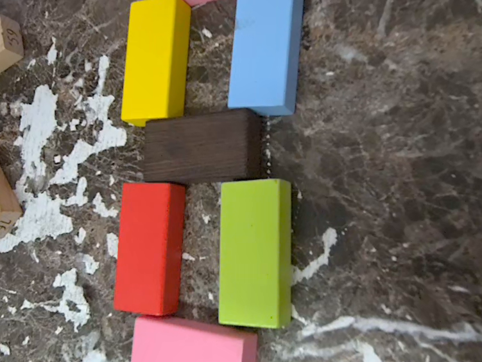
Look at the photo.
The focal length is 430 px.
(1) the red block @ (151, 214) how wide
Solution: about 3.3 centimeters
(2) What's the minimum gripper opening that fits around the green block @ (253, 278)?
Solution: about 3.2 centimeters
(3) If I'm looking through this camera, how far away is the green block @ (253, 278)?
Solution: about 18.9 centimeters
